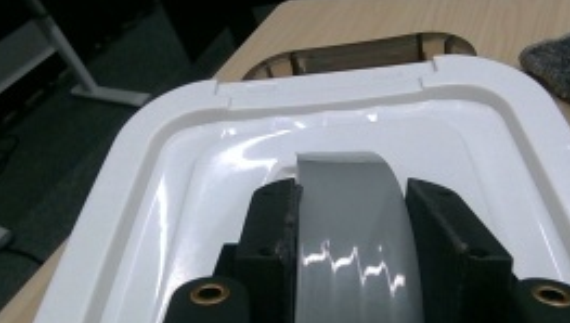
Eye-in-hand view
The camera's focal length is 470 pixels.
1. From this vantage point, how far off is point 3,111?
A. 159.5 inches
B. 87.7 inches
B.
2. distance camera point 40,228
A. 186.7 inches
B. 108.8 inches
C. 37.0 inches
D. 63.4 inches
D.
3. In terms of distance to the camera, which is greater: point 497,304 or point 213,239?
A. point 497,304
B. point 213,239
B.
